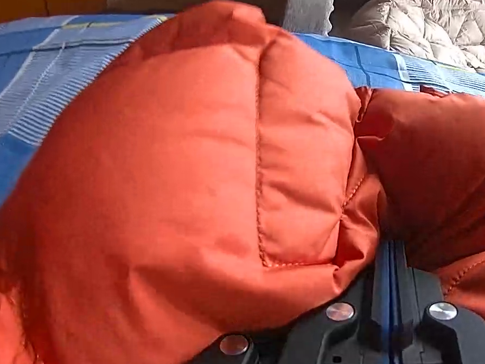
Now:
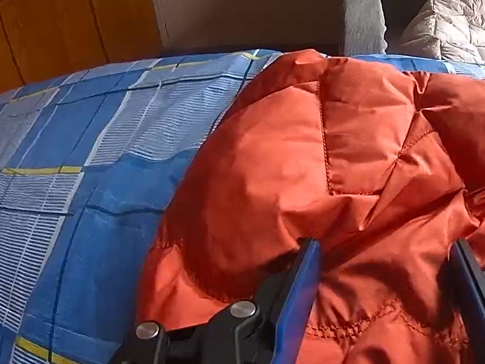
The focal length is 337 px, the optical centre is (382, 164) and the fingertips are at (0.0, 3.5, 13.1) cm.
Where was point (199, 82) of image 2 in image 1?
[102, 48]
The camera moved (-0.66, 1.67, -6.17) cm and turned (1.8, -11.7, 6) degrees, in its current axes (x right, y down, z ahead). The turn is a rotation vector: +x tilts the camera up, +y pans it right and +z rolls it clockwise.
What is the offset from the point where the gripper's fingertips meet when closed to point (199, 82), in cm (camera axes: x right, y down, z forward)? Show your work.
Match in image 1: (102, 48)
Lens distortion: too large to triangulate
Depth by eye ≈ 28.9 cm
Right of the camera ≈ -18.0 cm
Down from the camera ≈ -8.0 cm
Offset = (right, down, depth) − fingertips = (-18.0, -8.0, 28.9) − (0.0, 3.5, 13.1) = (-18.0, -11.5, 15.8) cm
Is that point where the fingertips would close? no
